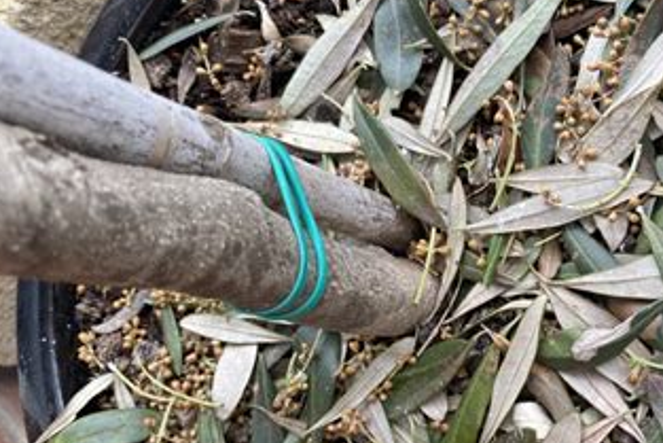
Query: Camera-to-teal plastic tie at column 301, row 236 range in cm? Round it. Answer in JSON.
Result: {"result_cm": 47}
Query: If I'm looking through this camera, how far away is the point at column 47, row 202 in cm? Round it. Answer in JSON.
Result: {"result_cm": 37}
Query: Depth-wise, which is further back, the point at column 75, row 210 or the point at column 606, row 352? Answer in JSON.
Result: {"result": "point at column 606, row 352"}
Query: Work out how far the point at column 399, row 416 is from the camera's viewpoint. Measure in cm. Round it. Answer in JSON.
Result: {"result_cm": 55}
